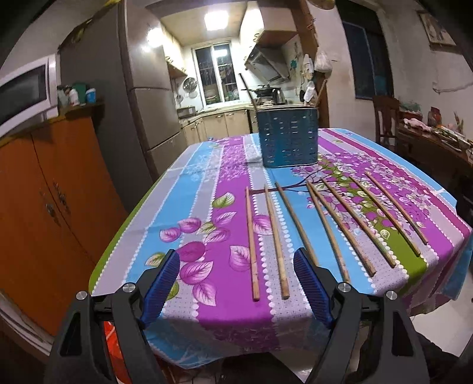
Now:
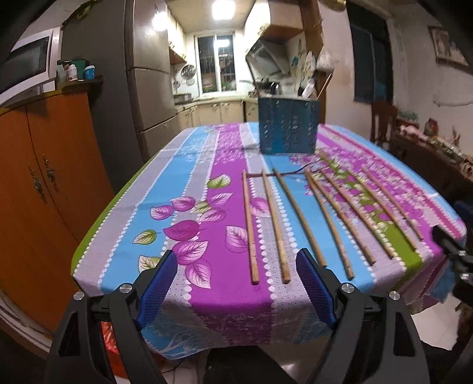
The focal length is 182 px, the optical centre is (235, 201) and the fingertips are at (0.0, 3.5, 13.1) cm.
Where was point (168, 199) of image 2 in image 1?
[176, 221]
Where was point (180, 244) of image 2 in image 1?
[188, 265]
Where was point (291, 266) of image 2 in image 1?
[290, 282]
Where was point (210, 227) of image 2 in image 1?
[215, 248]
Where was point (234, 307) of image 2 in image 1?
[237, 321]
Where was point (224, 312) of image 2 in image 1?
[228, 326]
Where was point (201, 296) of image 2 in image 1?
[207, 313]
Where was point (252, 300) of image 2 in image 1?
[253, 315]
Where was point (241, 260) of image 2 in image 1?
[244, 278]
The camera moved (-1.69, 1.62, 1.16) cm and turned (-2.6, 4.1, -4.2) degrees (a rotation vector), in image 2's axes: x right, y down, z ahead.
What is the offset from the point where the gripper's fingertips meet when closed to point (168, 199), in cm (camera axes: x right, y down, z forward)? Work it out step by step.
In image 1: (176, 221)
Lens distortion: small
With the camera's turn undone = (176, 221) rotated by (2.6, -4.1, 4.2) degrees = (160, 208)
Disparity in y = 208 - 199 = 9 px, too small to triangulate
Estimated depth ≈ 29.4 cm
Right of the camera ≈ -11.3 cm
Down from the camera ≈ -0.3 cm
From the fingertips = (right, down, depth) - fingertips = (-11.3, -0.3, 29.4) - (0.0, 3.5, 13.1) = (-11.3, -3.8, 16.3) cm
Between the fingers? no
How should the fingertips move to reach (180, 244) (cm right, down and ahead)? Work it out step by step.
In image 1: (188, 265)
Lens distortion: too large to triangulate
Estimated depth ≈ 21.0 cm
Right of the camera ≈ -6.7 cm
Down from the camera ≈ 5.2 cm
From the fingertips = (right, down, depth) - fingertips = (-6.7, 5.2, 21.0) - (0.0, 3.5, 13.1) = (-6.7, 1.7, 7.9) cm
Between the fingers? no
